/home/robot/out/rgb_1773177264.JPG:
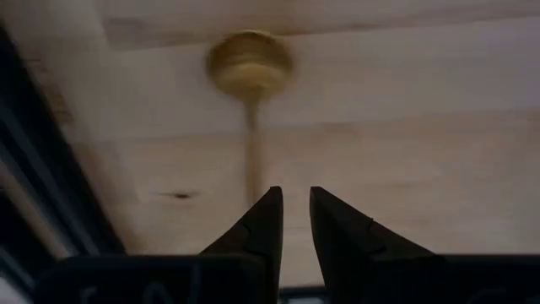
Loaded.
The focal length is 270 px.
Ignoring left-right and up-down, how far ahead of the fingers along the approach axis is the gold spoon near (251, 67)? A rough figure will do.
5 cm.
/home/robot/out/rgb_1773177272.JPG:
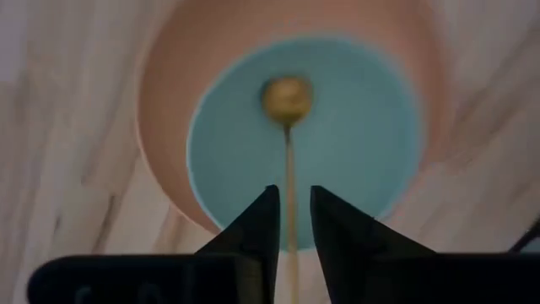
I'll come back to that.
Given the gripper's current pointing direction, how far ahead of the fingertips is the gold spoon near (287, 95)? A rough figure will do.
Close to 10 cm.
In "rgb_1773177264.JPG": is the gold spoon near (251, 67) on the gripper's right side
no
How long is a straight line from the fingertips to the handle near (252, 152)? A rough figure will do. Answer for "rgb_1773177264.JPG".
The handle near (252, 152) is 7 cm away.
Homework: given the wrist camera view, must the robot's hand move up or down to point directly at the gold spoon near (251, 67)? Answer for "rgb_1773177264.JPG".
It has to go up to point at the gold spoon near (251, 67).
